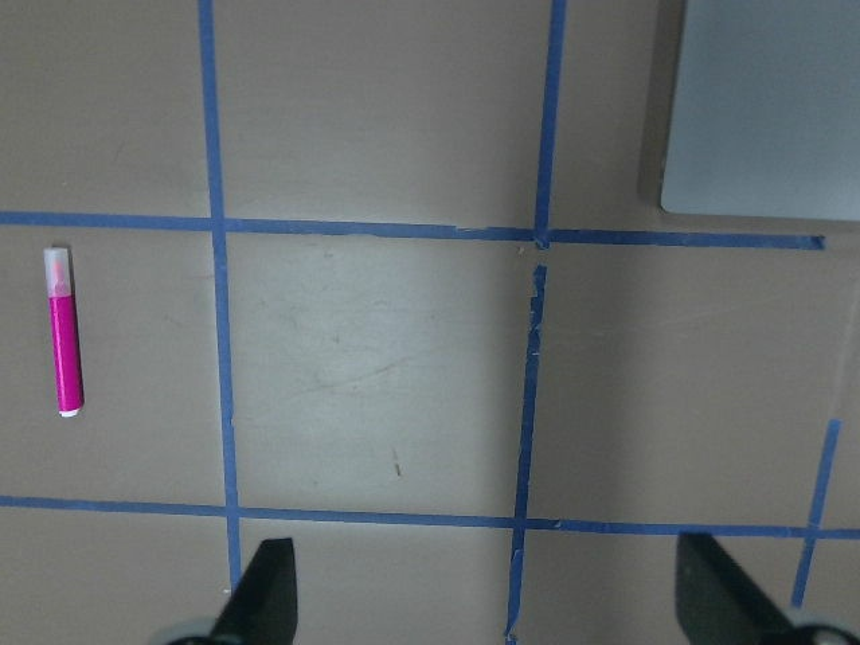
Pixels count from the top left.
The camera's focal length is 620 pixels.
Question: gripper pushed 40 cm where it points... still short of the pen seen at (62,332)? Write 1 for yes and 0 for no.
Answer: 0

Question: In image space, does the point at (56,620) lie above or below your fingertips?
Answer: Below.

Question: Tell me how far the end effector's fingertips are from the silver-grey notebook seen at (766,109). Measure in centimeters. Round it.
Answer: 39 cm.

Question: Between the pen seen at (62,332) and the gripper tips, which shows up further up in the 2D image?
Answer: The pen seen at (62,332).

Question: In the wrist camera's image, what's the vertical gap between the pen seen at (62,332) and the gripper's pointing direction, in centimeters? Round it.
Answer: Up 2 cm.

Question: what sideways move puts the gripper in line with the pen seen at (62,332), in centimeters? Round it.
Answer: Left 29 cm.

